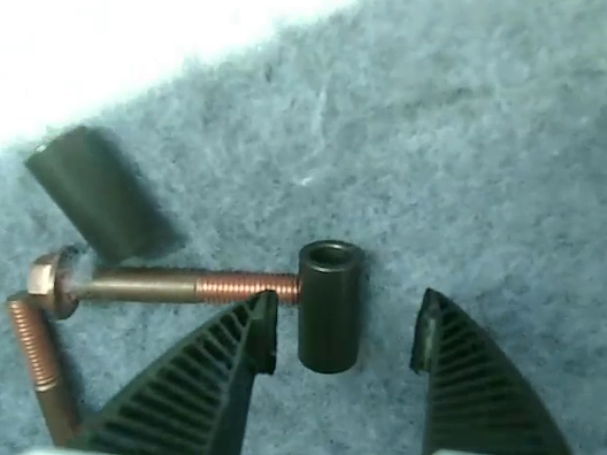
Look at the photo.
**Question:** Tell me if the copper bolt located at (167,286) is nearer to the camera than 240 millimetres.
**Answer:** yes

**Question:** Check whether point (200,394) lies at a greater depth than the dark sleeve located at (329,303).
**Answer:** no

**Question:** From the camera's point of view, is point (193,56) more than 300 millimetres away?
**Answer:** no

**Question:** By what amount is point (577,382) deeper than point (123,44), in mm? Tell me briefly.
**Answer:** Approximately 30 millimetres.

